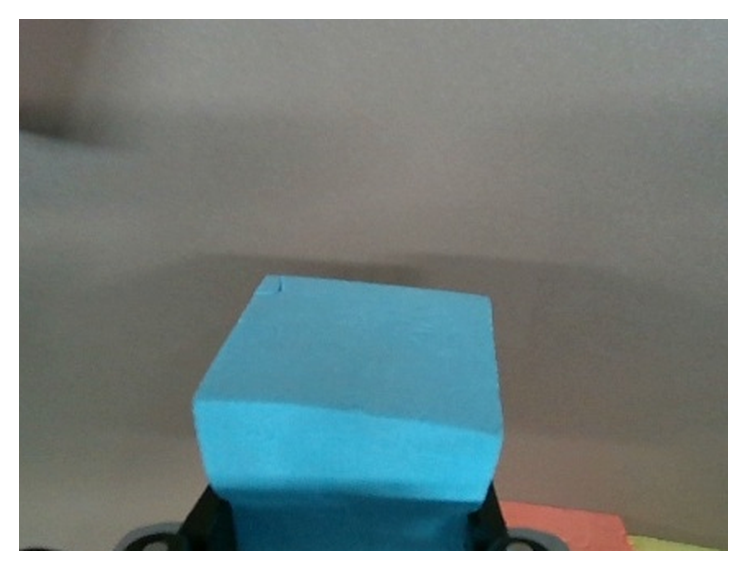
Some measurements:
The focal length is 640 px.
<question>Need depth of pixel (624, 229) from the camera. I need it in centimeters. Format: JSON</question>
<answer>{"answer_cm": 21.6}</answer>
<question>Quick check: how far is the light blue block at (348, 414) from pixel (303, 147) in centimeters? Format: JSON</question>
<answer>{"answer_cm": 11.5}</answer>
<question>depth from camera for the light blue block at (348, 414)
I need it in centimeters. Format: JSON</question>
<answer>{"answer_cm": 12.3}</answer>
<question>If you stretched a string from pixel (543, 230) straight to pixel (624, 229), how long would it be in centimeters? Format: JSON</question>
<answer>{"answer_cm": 2.8}</answer>
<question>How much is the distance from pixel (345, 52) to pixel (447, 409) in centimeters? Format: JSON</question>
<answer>{"answer_cm": 12.5}</answer>
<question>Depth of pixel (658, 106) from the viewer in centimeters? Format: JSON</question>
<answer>{"answer_cm": 19.9}</answer>
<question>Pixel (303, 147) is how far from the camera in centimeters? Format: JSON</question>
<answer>{"answer_cm": 21.2}</answer>
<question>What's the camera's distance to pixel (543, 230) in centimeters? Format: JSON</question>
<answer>{"answer_cm": 21.7}</answer>
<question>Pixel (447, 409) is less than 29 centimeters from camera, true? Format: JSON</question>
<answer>{"answer": true}</answer>
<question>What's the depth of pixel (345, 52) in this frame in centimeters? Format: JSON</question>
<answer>{"answer_cm": 19.9}</answer>
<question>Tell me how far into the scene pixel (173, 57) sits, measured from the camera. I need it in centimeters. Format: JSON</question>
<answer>{"answer_cm": 20.4}</answer>
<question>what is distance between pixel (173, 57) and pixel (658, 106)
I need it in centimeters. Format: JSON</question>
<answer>{"answer_cm": 15.6}</answer>
